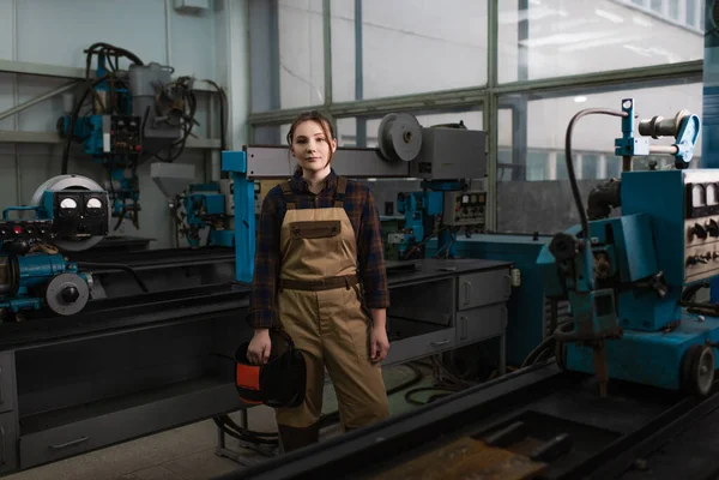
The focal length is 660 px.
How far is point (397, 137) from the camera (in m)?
3.10
